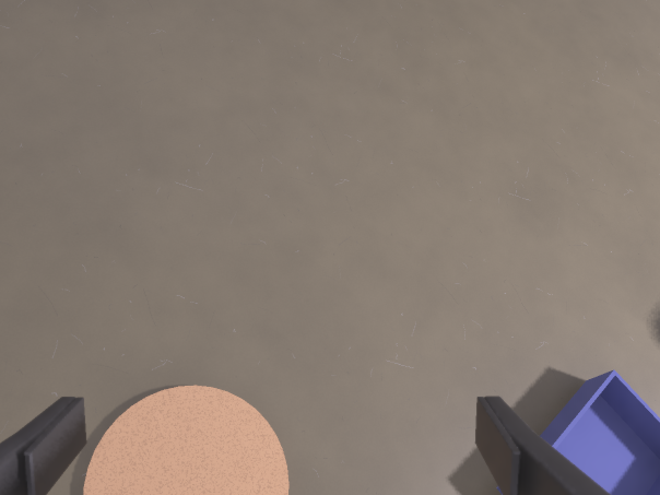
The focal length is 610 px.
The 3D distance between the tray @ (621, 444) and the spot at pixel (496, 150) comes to 202 mm.
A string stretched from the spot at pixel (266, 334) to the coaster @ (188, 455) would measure 71 mm.
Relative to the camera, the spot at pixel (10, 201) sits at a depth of 312 mm.
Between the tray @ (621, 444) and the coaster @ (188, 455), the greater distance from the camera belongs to the tray.
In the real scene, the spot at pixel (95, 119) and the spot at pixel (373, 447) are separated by 239 mm, point to point.
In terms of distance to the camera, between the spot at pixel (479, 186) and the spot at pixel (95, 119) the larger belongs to the spot at pixel (479, 186).
